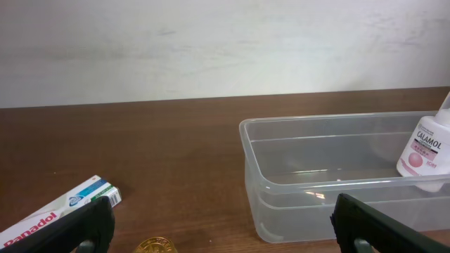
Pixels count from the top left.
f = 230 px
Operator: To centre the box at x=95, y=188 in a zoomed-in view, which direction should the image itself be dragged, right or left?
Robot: Right.
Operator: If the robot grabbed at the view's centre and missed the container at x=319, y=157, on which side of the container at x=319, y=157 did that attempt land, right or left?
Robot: Left.
